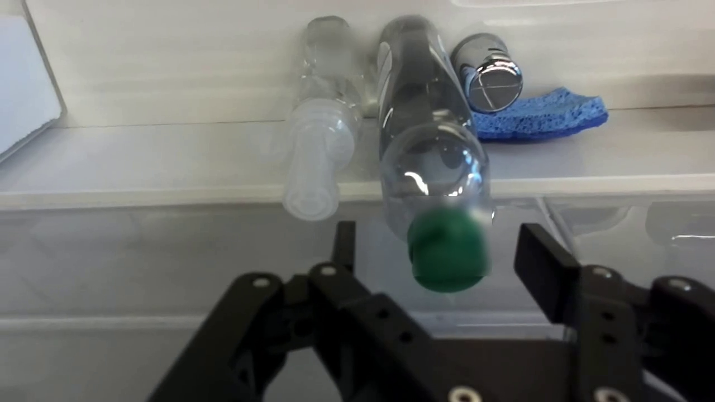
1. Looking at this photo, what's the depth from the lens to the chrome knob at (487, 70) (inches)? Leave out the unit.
11.3
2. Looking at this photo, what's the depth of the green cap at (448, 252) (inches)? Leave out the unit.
6.1
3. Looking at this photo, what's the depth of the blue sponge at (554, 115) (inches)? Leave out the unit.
11.5
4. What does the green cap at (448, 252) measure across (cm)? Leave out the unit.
3.0
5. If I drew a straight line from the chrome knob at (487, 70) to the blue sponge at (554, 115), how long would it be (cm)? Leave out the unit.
5.8
